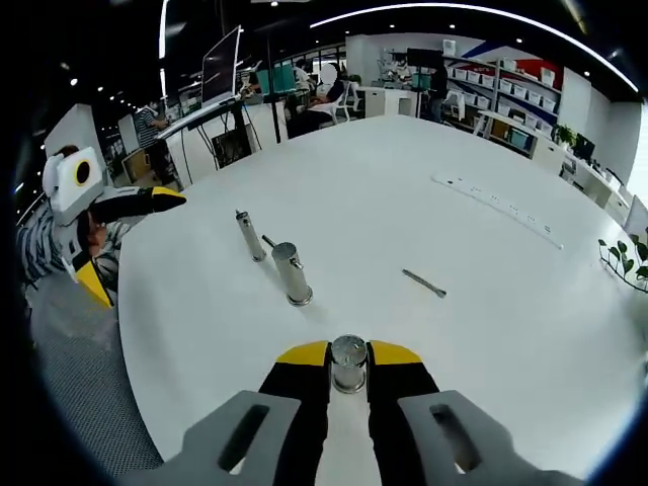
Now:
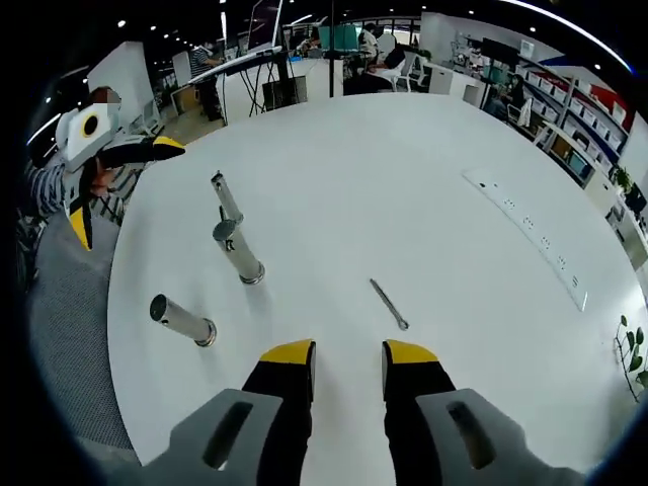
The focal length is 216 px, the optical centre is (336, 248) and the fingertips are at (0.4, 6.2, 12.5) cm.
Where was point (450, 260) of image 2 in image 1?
[450, 241]
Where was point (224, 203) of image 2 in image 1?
[250, 238]
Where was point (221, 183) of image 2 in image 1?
[247, 220]
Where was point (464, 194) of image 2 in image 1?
[438, 194]
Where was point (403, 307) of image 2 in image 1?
[434, 282]
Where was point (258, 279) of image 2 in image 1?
[308, 300]
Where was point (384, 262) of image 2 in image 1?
[403, 254]
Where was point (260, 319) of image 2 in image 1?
[325, 330]
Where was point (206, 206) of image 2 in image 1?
[212, 251]
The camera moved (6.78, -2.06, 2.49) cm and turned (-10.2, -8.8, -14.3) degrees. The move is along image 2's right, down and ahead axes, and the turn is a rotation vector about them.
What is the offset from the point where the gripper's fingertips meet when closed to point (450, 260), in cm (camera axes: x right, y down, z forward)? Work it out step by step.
Match in image 1: (450, 241)
Lens distortion: too large to triangulate
Depth by eye ≈ 19.4 cm
Right of the camera ≈ 11.3 cm
Down from the camera ≈ 1.3 cm
Offset = (right, down, depth) − fingertips = (11.3, 1.3, 19.4) − (0.4, 6.2, 12.5) = (10.9, -4.9, 6.9) cm
Is that point where the fingertips would close? no
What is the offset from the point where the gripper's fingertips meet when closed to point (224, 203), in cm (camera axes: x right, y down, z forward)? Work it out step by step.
Match in image 1: (250, 238)
Lens distortion: too large to triangulate
Depth by eye ≈ 19.8 cm
Right of the camera ≈ -11.7 cm
Down from the camera ≈ -4.7 cm
Offset = (right, down, depth) − fingertips = (-11.7, -4.7, 19.8) − (0.4, 6.2, 12.5) = (-12.1, -10.9, 7.3) cm
Is that point where the fingertips would close? no
